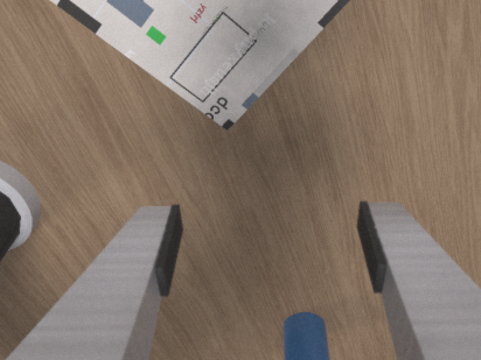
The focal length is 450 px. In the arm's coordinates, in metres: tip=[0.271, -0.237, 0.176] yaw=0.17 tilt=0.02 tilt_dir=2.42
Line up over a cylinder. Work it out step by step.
Cylinder: pixel (306, 352)
Spot straight below the gripper: (269, 7)
Gap right in the picture ≈ 0.030 m
Gap up in the picture ≈ -0.304 m
Picture right, in the arm's axes = (cos(yaw), sin(yaw)) = (cos(0.17), sin(0.17)) = (0.986, 0.169)
Picture up, in the arm's axes = (-sin(yaw), cos(yaw)) = (-0.169, 0.986)
Move = gap right · picture right + gap up · picture up = 0.030 · (0.986, 0.169) + (-0.304) · (-0.169, 0.986) = (0.081, -0.295) m
Goal = tip + move = (0.271, -0.237) + (0.081, -0.295) = (0.352, -0.532) m
Distance to move = √(0.081² + (-0.295)²) = 0.306 m
Already lined up (within 0.02 m)? 0.306 ≥ 0.02, so no
